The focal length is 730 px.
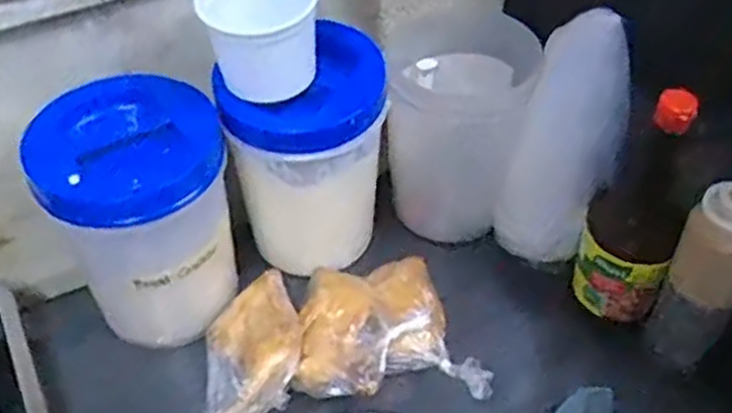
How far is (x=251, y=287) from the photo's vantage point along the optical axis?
76.9 cm

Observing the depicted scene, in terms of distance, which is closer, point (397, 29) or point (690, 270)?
point (690, 270)

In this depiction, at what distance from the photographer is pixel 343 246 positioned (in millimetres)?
892

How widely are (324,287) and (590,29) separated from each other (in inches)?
14.37

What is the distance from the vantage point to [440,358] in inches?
28.29

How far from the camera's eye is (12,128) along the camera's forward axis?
2.279 ft

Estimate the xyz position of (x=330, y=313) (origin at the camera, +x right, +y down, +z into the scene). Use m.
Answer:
(-0.036, 0.106, 0.736)

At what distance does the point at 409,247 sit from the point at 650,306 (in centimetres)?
27.8

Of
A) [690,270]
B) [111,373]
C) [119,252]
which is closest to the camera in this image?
[690,270]

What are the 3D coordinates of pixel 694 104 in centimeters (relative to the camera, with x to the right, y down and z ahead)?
(26.7, -8.3, 58.4)

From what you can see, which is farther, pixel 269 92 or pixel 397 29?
pixel 397 29

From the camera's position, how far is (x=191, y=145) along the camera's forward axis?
65.3cm

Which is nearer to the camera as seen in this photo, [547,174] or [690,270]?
[690,270]

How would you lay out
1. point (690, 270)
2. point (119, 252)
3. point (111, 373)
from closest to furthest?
point (690, 270)
point (119, 252)
point (111, 373)

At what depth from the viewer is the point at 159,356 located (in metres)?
0.799

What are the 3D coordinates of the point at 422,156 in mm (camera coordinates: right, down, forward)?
(60, -54, 781)

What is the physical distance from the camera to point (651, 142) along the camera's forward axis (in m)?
0.665

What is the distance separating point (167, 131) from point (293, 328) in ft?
0.745

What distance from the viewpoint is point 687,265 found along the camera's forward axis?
2.072ft

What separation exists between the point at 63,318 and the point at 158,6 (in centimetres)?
35.3

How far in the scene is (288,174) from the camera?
695mm

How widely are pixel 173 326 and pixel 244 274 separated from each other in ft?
0.344

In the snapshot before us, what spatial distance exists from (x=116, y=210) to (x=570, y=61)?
0.412 meters
